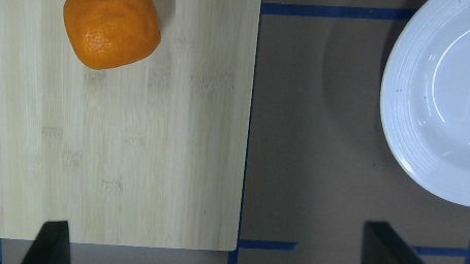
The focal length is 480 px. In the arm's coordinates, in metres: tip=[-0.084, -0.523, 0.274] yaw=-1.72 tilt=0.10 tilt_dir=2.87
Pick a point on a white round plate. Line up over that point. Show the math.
White round plate: pixel (442, 85)
Spot straight below the gripper: (194, 64)
Error right in the picture ≈ 0.221 m
Error up in the picture ≈ -0.025 m
Picture right, in the arm's axes = (cos(yaw), sin(yaw)) = (cos(-1.72), sin(-1.72)) = (-0.149, -0.989)
Picture up, in the arm's axes = (-sin(yaw), cos(yaw)) = (0.989, -0.149)
Move = error right · picture right + error up · picture up = 0.221 · (-0.149, -0.989) + (-0.025) · (0.989, -0.149) = (-0.058, -0.215) m
New position = tip + move = (-0.084, -0.523) + (-0.058, -0.215) = (-0.142, -0.738) m
Length of the move = √((-0.058)² + (-0.215)²) = 0.223 m
Lined up before the move (within 0.02 m)? 0.223 ≥ 0.02, so no
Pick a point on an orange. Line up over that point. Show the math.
Orange: pixel (108, 14)
Spot straight below the gripper: (194, 64)
Error right in the picture ≈ -0.062 m
Error up in the picture ≈ 0.052 m
Picture right, in the arm's axes = (cos(yaw), sin(yaw)) = (cos(-1.72), sin(-1.72)) = (-0.149, -0.989)
Picture up, in the arm's axes = (-sin(yaw), cos(yaw)) = (0.989, -0.149)
Move = error right · picture right + error up · picture up = -0.062 · (-0.149, -0.989) + 0.052 · (0.989, -0.149) = (0.061, 0.054) m
New position = tip + move = (-0.084, -0.523) + (0.061, 0.054) = (-0.023, -0.469) m
Length of the move = √(0.061² + 0.054²) = 0.081 m
Lined up before the move (within 0.02 m)? 0.081 ≥ 0.02, so no
